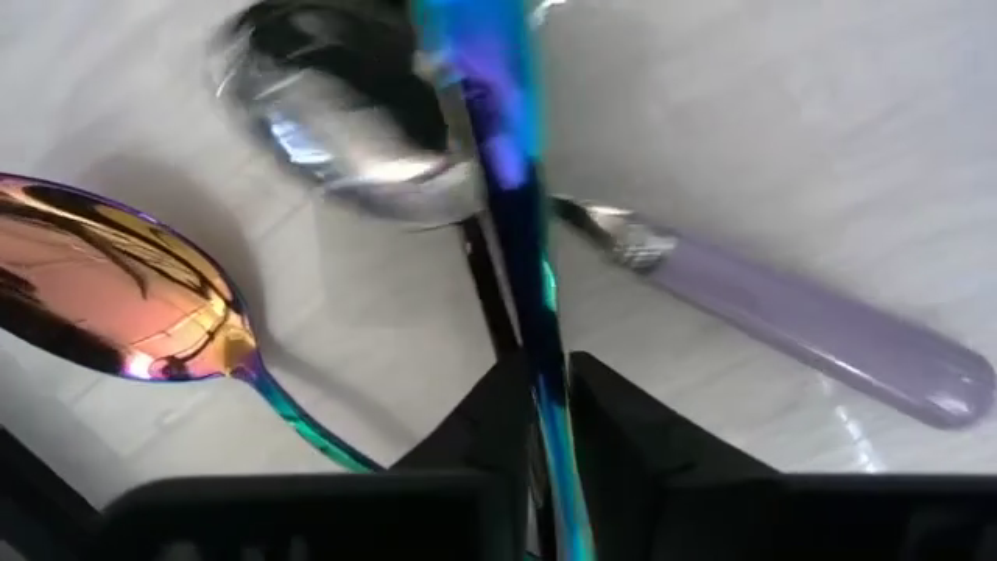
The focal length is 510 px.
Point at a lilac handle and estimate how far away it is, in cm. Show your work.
Position in the image: (877, 352)
Edges: (808, 363), (840, 298)
Apparent size = √((840 - 808)² + (363 - 298)²) = 72 px
Actual size ≈ 1.3 cm
Distance from the camera = focal length × actual size / apparent size = 510 × 1.3 / 72 = 9.2 cm
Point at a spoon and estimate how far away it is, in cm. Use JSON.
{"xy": [119, 298], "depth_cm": 10.1}
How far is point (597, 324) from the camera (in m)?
0.100
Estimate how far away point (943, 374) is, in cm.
9.2
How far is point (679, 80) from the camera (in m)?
0.083
